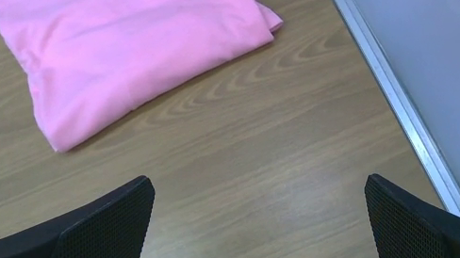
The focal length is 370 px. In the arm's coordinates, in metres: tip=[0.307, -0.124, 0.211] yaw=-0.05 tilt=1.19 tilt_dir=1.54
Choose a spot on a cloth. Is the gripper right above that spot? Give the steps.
Cloth: at (114, 24)
Spot straight below the gripper: (280, 224)
Gap right in the picture ≈ -0.162 m
Gap up in the picture ≈ 0.198 m
Picture right, in the arm's axes = (cos(yaw), sin(yaw)) = (cos(-0.05), sin(-0.05)) = (0.999, -0.050)
Picture up, in the arm's axes = (-sin(yaw), cos(yaw)) = (0.050, 0.999)
Move = gap right × picture right + gap up × picture up = -0.162 × (0.999, -0.050) + 0.198 × (0.050, 0.999) = (-0.152, 0.206) m
Goal = tip + move = (0.307, -0.124) + (-0.152, 0.206) = (0.155, 0.082) m
Length of the move = √((-0.152)² + 0.206²) = 0.256 m
Lined up (within 0.02 m)? 0.256 ≥ 0.02, so no
